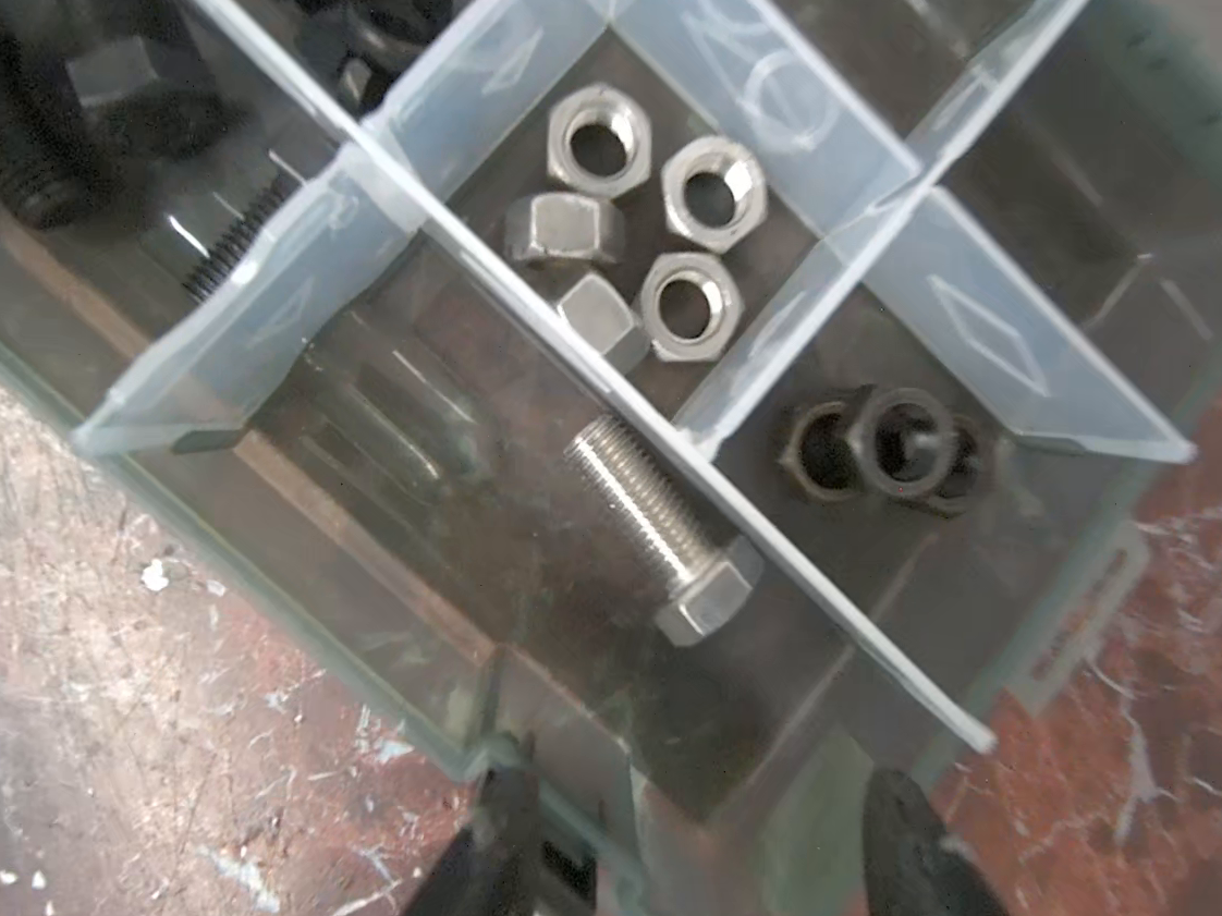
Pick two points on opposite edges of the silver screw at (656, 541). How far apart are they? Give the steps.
Physical size ≈ 5.3 cm
Opposite edges: (566, 453), (733, 615)
Size in pixels = √((733 - 566)² + (615 - 453)²) = 233 px
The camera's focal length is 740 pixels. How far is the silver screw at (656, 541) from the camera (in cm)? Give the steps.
Distance = focal length · physical size / size in pixels = 740 · 5.3 / 233 = 16.8 cm
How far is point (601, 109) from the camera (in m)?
0.169
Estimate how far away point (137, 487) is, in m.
0.119
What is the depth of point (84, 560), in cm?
16.2
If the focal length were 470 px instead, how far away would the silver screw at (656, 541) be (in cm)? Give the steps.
Distance = focal length · physical size / size in pixels = 470 · 5.3 / 233 = 10.7 cm
